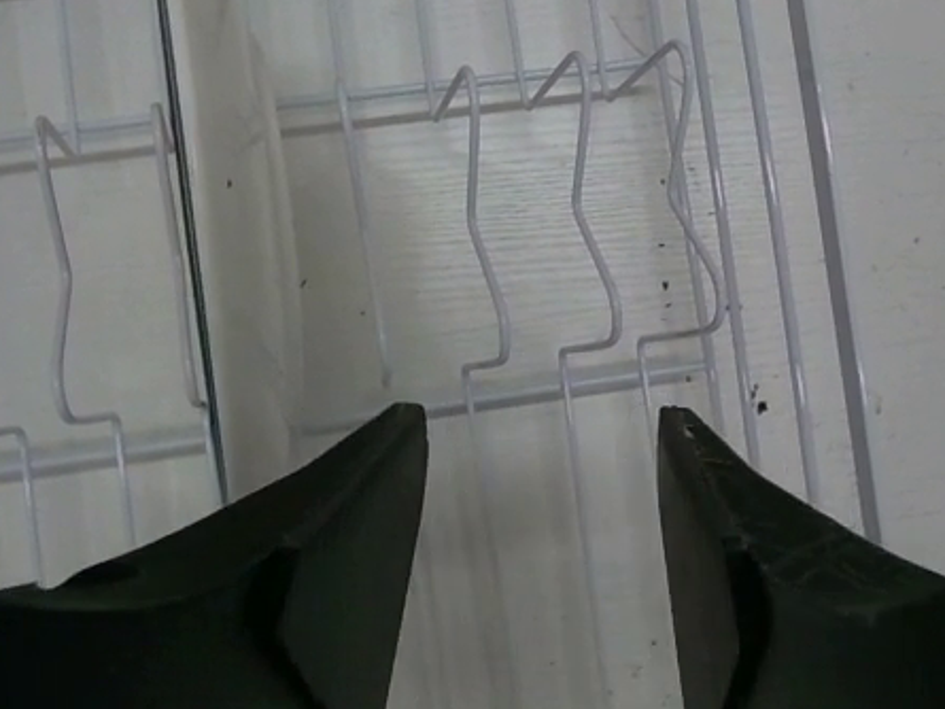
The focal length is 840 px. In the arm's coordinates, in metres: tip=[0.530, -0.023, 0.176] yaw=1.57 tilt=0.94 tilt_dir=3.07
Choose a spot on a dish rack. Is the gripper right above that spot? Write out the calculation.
Dish rack: at (525, 249)
Going straight down, the gripper lands at: (516, 400)
Offset right in the image: about 0.003 m
Offset up in the image: about 0.056 m
Image right, in the arm's axes = (cos(yaw), sin(yaw)) = (cos(1.57), sin(1.57)) = (0.001, 1.000)
Image up, in the arm's axes = (-sin(yaw), cos(yaw)) = (-1.000, 0.001)
Move = offset right * image right + offset up * image up = 0.003 * (0.001, 1.000) + 0.056 * (-1.000, 0.001) = (-0.056, 0.003) m
Target = tip + move = (0.530, -0.023) + (-0.056, 0.003) = (0.474, -0.020) m
Distance to move = sqrt((-0.056)^2 + 0.003^2) = 0.056 m
Lined up (within 0.02 m)? 0.056 >= 0.02, so no
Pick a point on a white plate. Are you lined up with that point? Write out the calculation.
White plate: at (224, 111)
Going straight down, the gripper lands at: (516, 400)
Offset right in the image: about -0.055 m
Offset up in the image: about 0.054 m
Image right, in the arm's axes = (cos(yaw), sin(yaw)) = (cos(1.57), sin(1.57)) = (0.001, 1.000)
Image up, in the arm's axes = (-sin(yaw), cos(yaw)) = (-1.000, 0.001)
Move = offset right * image right + offset up * image up = -0.055 * (0.001, 1.000) + 0.054 * (-1.000, 0.001) = (-0.054, -0.055) m
Target = tip + move = (0.530, -0.023) + (-0.054, -0.055) = (0.476, -0.078) m
Distance to move = sqrt((-0.054)^2 + (-0.055)^2) = 0.077 m
Lined up (within 0.02 m)? 0.077 >= 0.02, so no
